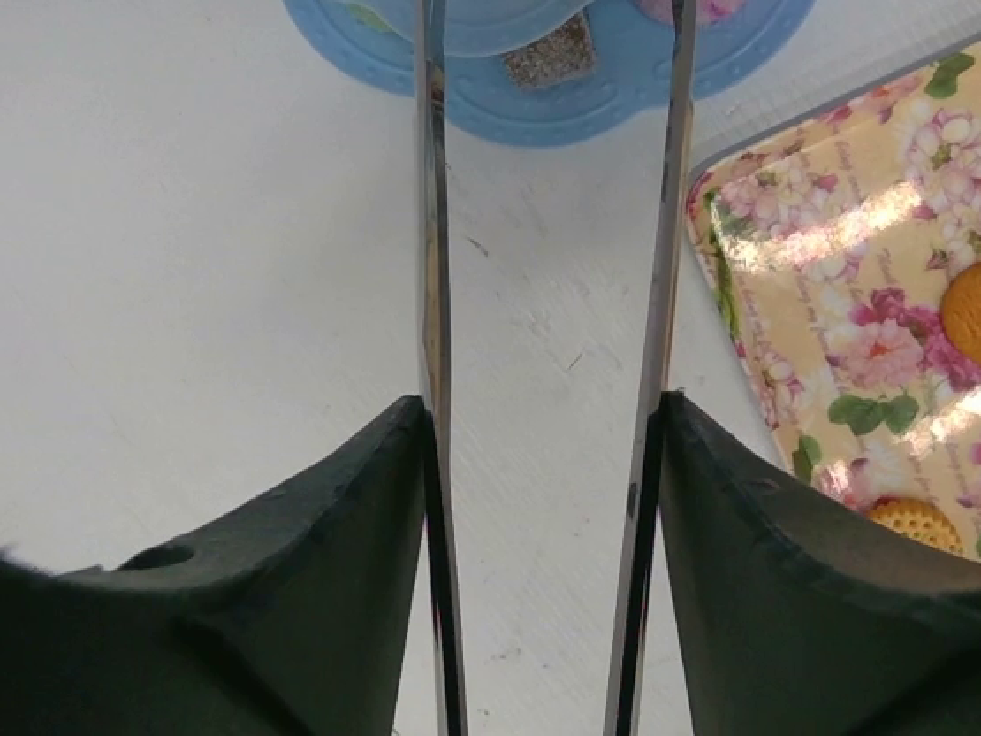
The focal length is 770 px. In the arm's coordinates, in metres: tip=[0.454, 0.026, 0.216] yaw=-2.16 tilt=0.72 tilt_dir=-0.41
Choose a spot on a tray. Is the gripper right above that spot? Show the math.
Tray: at (946, 174)
Going straight down, the gripper lands at: (618, 283)
Gap right in the picture ≈ 0.133 m
Gap up in the picture ≈ 0.047 m
Picture right, in the arm's axes = (cos(yaw), sin(yaw)) = (cos(-2.16), sin(-2.16)) = (-0.556, -0.831)
Picture up, in the arm's axes = (-sin(yaw), cos(yaw)) = (0.831, -0.556)
Move = gap right · picture right + gap up · picture up = 0.133 · (-0.556, -0.831) + 0.047 · (0.831, -0.556) = (-0.035, -0.137) m
Target = tip + move = (0.454, 0.026) + (-0.035, -0.137) = (0.419, -0.111) m
Length of the move = √((-0.035)² + (-0.137)²) = 0.141 m
Lined up (within 0.02 m)? 0.141 ≥ 0.02, so no
